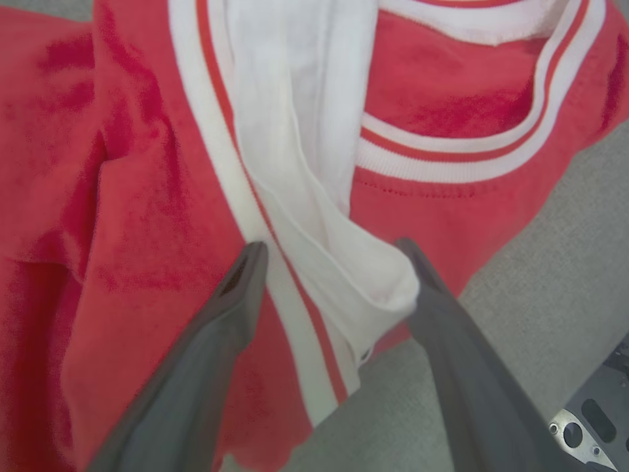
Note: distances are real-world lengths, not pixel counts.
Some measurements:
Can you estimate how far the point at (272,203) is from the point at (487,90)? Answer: approximately 9.3 centimeters
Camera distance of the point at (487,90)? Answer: approximately 11.6 centimeters
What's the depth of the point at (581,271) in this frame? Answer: approximately 14.4 centimeters
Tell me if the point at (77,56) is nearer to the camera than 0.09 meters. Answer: no
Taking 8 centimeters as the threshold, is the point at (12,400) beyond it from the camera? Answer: yes
